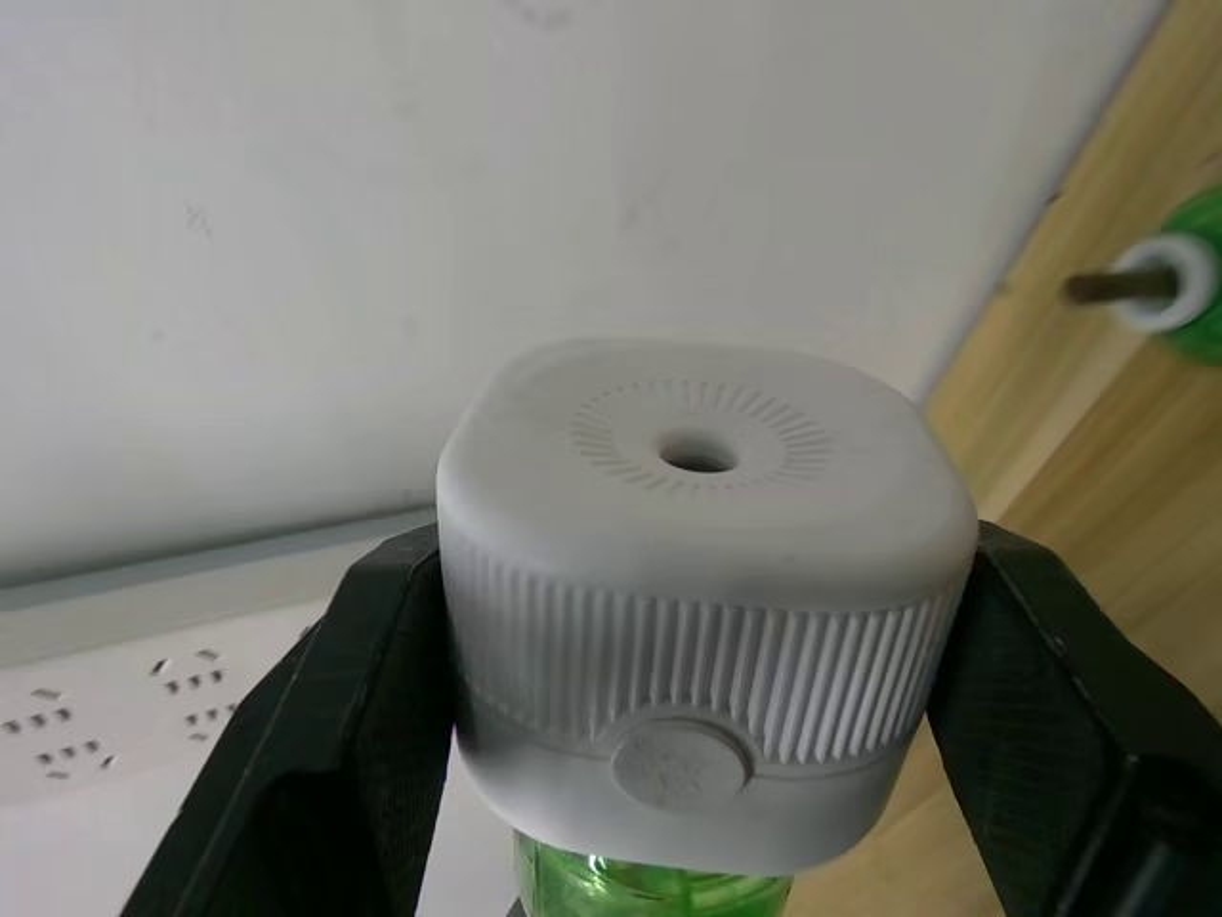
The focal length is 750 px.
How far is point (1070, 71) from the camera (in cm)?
20.9
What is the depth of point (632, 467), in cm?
7.6
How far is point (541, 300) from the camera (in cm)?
21.4
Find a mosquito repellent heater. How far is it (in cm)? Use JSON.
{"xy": [699, 593], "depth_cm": 6.4}
